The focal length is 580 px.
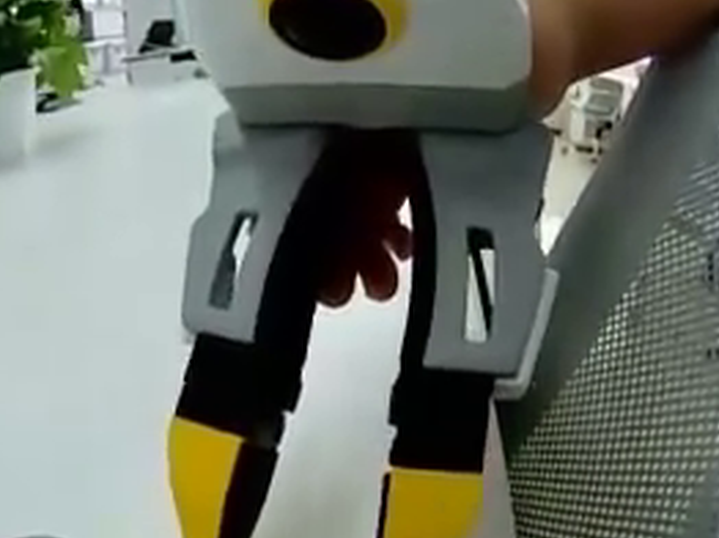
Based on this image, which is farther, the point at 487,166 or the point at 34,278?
the point at 34,278

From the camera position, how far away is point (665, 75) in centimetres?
22.1

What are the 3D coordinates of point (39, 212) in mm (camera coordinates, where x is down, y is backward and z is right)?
(-58, -462, -281)

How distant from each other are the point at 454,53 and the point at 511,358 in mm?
68

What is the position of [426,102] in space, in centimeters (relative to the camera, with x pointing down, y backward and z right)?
(-3.9, -13.1, 1.6)

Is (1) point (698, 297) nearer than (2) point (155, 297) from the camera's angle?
Yes

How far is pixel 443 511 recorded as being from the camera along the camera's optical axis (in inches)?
4.82

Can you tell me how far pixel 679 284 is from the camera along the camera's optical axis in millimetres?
182

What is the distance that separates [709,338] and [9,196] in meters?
0.60

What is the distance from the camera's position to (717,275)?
167mm

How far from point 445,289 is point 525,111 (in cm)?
4.8

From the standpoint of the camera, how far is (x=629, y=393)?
181 mm

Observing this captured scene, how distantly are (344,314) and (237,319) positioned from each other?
0.15 metres

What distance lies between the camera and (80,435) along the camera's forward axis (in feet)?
0.65

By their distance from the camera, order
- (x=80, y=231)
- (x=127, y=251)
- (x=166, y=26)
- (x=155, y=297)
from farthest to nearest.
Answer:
(x=166, y=26), (x=80, y=231), (x=127, y=251), (x=155, y=297)

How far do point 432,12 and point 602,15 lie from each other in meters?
0.14

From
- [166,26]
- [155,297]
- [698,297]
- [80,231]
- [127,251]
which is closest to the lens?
[698,297]

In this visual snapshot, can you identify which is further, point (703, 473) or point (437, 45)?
point (703, 473)

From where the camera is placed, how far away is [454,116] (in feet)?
0.44

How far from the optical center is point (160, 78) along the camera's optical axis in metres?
1.93

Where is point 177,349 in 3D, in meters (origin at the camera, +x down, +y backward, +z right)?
(0.037, -0.259, -0.084)

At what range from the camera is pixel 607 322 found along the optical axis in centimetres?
20.9

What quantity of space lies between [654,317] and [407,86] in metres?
0.12
